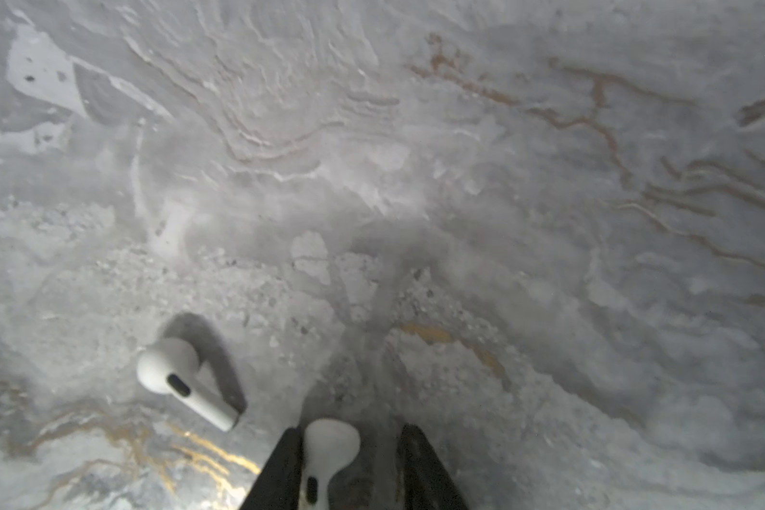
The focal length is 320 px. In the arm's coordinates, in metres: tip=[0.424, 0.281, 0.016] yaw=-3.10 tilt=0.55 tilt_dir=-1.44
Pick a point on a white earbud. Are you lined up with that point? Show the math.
White earbud: at (330, 441)
Going straight down, the gripper lands at: (349, 446)
Gap right in the image: about -0.006 m
Gap up in the image: about 0.001 m
Image right, in the arm's axes = (cos(yaw), sin(yaw)) = (cos(-3.10), sin(-3.10)) = (-0.999, -0.042)
Image up, in the arm's axes = (-sin(yaw), cos(yaw)) = (0.042, -0.999)
Move = gap right * image right + gap up * image up = -0.006 * (-0.999, -0.042) + 0.001 * (0.042, -0.999) = (0.006, -0.001) m
New position = tip + move = (0.424, 0.281) + (0.006, -0.001) = (0.430, 0.280) m
Length of the move = sqrt(0.006^2 + (-0.001)^2) = 0.006 m
Lined up (within 0.02 m)? 0.006 < 0.02, so yes
